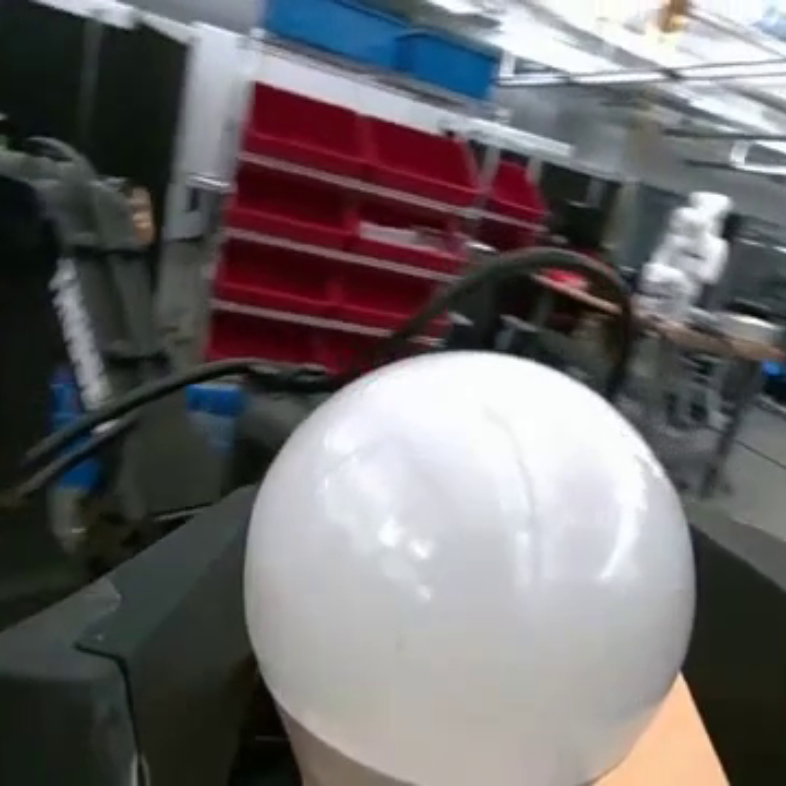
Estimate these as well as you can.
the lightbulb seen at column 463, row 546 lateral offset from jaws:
0.3 centimeters left
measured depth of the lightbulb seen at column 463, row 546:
7.9 centimeters
